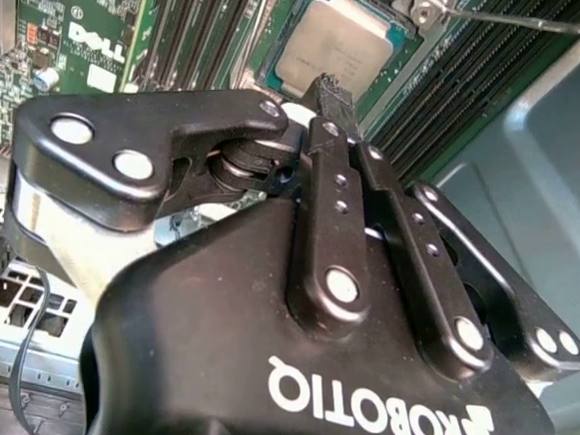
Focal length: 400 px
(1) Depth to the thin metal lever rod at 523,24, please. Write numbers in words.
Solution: Thirteen centimetres.
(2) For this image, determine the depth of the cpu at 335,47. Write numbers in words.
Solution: Eighteen centimetres.
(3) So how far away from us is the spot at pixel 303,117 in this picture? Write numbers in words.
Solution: Twelve centimetres.
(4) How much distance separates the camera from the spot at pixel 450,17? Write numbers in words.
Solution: Seventeen centimetres.
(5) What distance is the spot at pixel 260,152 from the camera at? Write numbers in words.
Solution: Ten centimetres.
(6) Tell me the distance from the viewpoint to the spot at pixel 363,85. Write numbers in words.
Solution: Nineteen centimetres.
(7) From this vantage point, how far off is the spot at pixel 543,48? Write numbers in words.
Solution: Eighteen centimetres.
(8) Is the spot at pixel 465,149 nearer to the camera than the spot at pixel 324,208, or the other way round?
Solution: The spot at pixel 324,208.
